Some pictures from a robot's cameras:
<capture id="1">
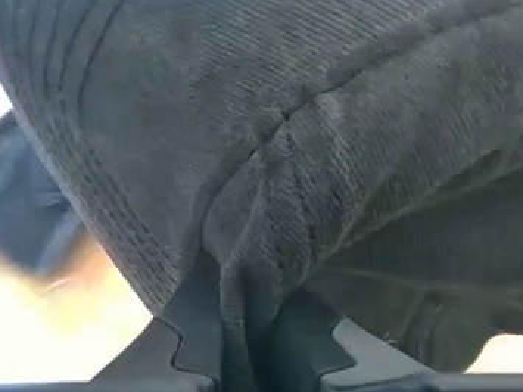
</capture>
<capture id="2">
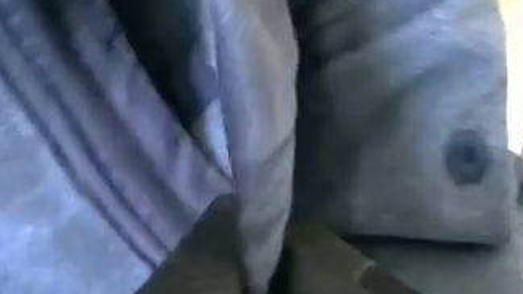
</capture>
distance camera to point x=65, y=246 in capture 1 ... 47.9cm
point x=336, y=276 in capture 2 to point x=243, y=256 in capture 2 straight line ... 1.5cm
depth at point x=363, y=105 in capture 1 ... 9.3cm
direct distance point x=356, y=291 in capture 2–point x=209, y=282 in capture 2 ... 1.9cm
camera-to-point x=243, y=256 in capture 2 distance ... 8.1cm
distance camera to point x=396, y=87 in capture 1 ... 9.5cm
